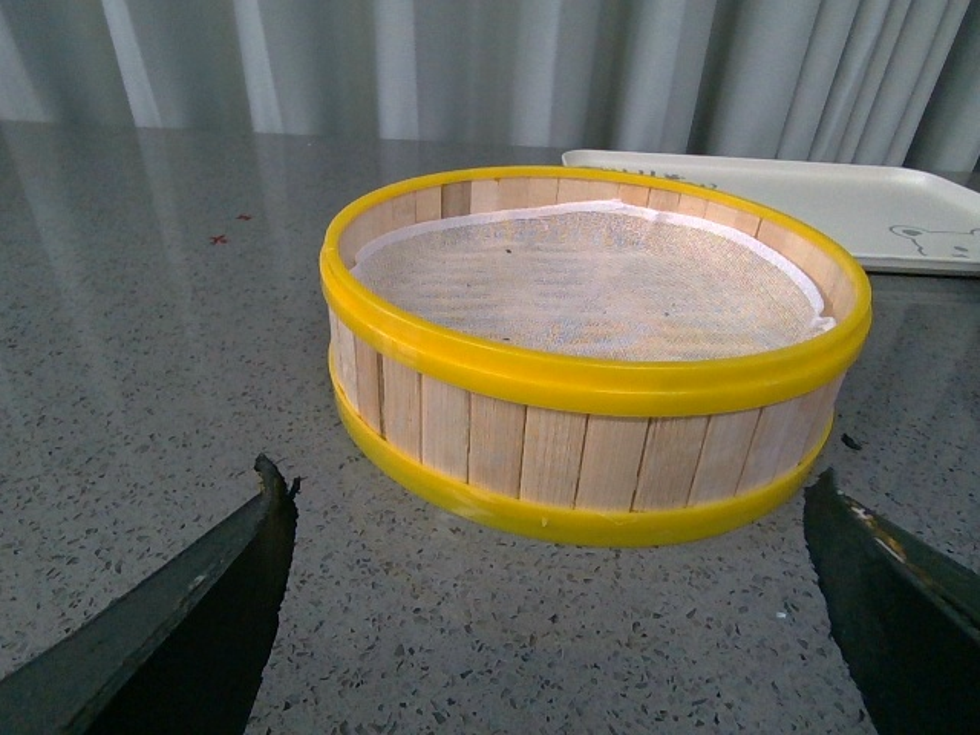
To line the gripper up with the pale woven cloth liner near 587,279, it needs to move 0.041 m to the right.
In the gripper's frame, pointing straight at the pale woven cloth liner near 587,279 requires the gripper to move down.
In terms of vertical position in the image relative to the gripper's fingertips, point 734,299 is further up.
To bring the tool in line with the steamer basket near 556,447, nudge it right.
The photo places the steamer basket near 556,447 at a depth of 0.180 m.
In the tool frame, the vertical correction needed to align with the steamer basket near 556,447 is 0.039 m down.
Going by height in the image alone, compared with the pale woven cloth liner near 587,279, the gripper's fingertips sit lower.
